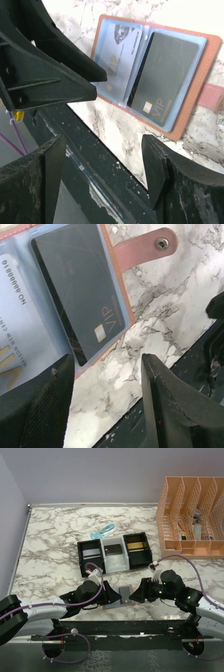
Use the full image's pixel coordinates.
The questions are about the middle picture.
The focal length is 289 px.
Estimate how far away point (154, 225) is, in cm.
26.1
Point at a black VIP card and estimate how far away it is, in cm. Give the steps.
Location: (80, 287)
Edge pixels: (61, 227), (107, 342)
Apparent span = sqrt((107 - 61)^2 + (342 - 227)^2) = 124 px
True span: about 8.4 cm
Distance from the camera = focal length * true span / apparent span = 289 * 8.4 / 124 = 19.6 cm
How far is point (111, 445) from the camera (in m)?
0.241
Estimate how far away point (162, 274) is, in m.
0.280
